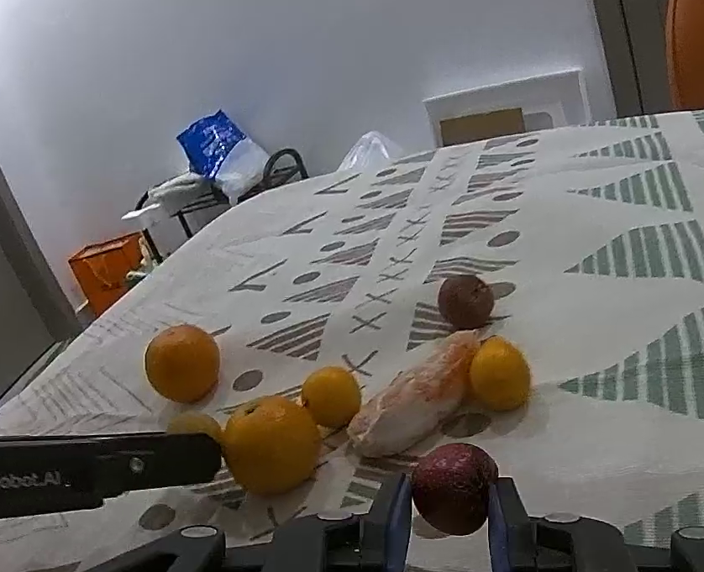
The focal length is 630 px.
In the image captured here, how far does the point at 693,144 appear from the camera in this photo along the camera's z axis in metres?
0.377

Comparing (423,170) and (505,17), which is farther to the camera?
(505,17)

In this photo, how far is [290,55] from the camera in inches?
73.99

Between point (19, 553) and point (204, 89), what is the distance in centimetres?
200.6

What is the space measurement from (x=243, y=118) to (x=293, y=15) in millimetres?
411

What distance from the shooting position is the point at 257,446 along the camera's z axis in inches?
8.78

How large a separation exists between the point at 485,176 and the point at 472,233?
11.3cm

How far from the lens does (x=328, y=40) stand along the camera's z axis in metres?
1.806

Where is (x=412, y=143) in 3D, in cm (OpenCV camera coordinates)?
(17.6, -43.4, 186.7)

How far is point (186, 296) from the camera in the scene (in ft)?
1.512

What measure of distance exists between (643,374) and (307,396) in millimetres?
133

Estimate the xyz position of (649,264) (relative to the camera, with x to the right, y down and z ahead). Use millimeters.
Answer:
(138, -12, 270)

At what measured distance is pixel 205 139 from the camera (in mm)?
1944

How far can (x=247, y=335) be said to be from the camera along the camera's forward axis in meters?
0.350

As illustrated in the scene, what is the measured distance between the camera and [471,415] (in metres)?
0.234

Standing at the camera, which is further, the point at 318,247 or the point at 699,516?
the point at 318,247

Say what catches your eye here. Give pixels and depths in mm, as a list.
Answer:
- dark red fruit [451,486]: 128 mm
- peeled citrus [420,404]: 228 mm

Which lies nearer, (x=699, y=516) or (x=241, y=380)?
(x=699, y=516)
